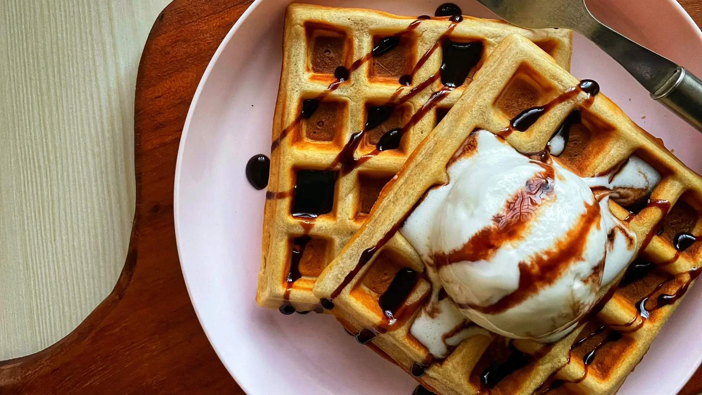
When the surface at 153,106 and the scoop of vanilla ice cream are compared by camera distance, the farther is the surface at 153,106.
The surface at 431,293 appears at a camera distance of 9.1 inches.
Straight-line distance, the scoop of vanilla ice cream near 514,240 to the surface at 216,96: 5.7 inches.
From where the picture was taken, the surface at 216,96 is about 10.6 inches away.
